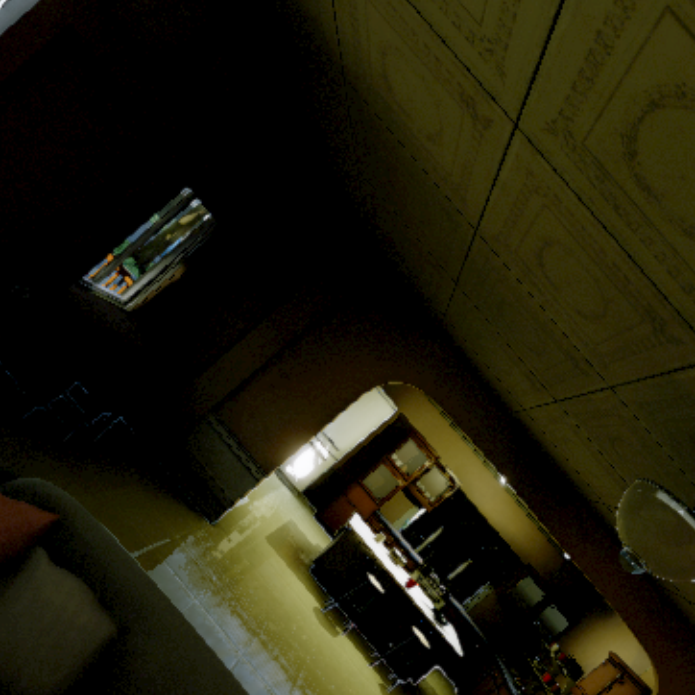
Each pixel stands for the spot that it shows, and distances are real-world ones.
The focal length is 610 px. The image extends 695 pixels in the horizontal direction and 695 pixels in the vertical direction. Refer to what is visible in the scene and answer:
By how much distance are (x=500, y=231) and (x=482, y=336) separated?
5.54 ft

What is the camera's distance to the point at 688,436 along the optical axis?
251cm

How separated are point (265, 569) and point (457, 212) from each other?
4.32m

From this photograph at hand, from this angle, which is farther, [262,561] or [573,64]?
[262,561]

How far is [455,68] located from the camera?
2.21 metres

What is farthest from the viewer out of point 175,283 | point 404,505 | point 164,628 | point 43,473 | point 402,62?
point 404,505

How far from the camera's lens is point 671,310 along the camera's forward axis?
199 centimetres

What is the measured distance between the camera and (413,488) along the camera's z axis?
10040 mm

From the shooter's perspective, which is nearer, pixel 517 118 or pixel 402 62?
pixel 517 118

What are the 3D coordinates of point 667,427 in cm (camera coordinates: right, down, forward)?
(142, 36, 264)

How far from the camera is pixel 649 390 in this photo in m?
2.54

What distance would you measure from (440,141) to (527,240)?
0.56 metres

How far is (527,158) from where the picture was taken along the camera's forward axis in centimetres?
218

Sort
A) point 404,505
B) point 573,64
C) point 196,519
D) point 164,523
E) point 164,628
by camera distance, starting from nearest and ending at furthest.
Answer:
point 573,64
point 164,628
point 164,523
point 196,519
point 404,505

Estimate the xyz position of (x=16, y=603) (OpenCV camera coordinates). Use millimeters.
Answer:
(-945, 739, 1713)

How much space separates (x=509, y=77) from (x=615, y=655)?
297 inches

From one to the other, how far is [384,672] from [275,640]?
8.13ft

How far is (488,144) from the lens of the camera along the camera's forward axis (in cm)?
237

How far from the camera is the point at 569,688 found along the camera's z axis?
7776 millimetres

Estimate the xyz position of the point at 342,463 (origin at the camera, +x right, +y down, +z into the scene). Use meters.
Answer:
(-0.07, 2.10, 10.66)

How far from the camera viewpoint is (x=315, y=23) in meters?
3.11

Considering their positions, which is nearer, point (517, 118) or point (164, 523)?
point (517, 118)

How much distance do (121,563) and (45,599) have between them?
0.28 m
